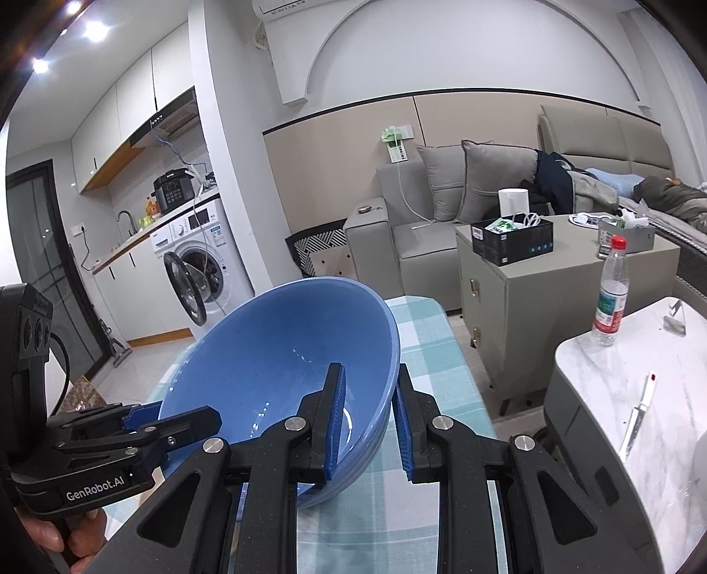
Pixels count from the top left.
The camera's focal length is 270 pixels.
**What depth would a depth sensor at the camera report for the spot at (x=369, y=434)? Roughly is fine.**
10 centimeters

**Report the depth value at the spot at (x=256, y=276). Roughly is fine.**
145 centimeters

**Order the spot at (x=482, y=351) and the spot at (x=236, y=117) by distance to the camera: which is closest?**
The spot at (x=482, y=351)

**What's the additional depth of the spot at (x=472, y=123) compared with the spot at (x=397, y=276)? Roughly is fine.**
24 centimeters

